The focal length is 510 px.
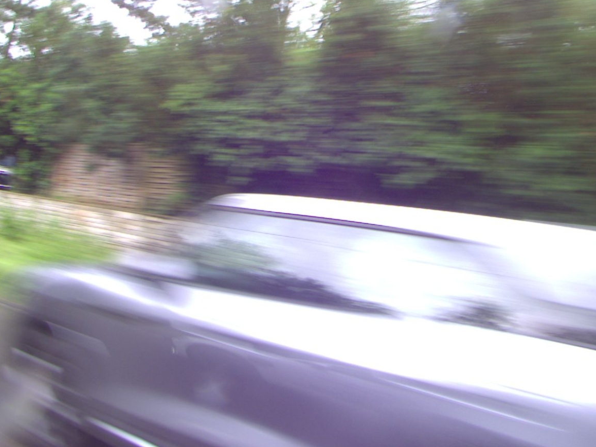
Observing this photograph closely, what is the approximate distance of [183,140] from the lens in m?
10.7

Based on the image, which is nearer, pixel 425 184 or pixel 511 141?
pixel 511 141

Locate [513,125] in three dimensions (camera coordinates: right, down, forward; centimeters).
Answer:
(293, -127, 681)

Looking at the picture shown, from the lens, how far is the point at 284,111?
8.88 m

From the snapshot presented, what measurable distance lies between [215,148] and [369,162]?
11.3 ft

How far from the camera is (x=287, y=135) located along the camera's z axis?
8.85 m

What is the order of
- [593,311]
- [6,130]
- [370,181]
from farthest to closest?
[6,130] → [370,181] → [593,311]

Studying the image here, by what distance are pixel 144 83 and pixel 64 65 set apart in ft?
17.4

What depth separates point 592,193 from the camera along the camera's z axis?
6.66 m

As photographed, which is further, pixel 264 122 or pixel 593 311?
pixel 264 122

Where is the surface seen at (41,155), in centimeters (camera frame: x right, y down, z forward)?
(-728, -186, 1466)

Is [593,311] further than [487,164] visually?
No

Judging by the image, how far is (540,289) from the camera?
1.93m

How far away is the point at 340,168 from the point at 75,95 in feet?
21.0

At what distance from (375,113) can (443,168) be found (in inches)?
50.4

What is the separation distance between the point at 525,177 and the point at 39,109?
12.4 meters

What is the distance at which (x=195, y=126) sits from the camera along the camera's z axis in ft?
32.7

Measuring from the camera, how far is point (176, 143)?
1092 centimetres

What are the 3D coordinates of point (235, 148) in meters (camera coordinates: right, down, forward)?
(-1.23, -1.43, 10.09)

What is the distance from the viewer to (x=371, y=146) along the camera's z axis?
7.66m

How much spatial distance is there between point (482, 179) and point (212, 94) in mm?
5306

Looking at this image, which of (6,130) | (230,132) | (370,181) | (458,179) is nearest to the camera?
(458,179)

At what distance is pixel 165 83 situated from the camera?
9.79 metres
